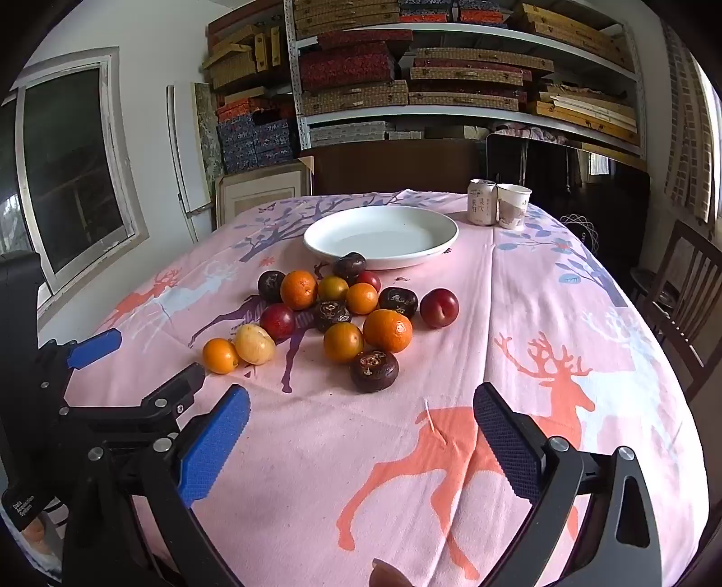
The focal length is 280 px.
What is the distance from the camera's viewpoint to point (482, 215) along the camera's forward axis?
507mm

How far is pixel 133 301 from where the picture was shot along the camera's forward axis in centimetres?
38.4

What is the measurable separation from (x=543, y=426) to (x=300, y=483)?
0.186m

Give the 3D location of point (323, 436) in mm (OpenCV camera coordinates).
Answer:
(-29, 96, 191)

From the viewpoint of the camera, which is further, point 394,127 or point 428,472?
point 394,127

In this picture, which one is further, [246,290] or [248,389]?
[246,290]

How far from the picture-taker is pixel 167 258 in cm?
122.9

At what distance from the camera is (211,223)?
4.990ft

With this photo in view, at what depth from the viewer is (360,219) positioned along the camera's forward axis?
53.7cm

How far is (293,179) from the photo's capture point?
130.3 cm

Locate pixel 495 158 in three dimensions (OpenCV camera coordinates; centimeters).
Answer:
(58.0, -65.6, 99.3)

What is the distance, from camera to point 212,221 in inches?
59.79

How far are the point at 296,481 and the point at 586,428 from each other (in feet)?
0.751

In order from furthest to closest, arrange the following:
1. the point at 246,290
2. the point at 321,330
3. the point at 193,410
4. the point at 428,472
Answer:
the point at 246,290
the point at 321,330
the point at 193,410
the point at 428,472

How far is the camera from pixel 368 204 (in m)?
0.667

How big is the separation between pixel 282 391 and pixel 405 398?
107mm

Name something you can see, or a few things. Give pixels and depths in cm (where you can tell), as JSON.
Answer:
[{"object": "paper cup", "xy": [513, 207], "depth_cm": 45.9}, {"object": "yellow fruit", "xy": [254, 344], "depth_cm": 24.8}, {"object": "drink can", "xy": [482, 201], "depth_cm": 49.0}, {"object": "empty white plate", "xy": [381, 235], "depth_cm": 49.0}, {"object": "wooden chair", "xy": [686, 307]}]

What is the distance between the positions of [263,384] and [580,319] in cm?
35.5
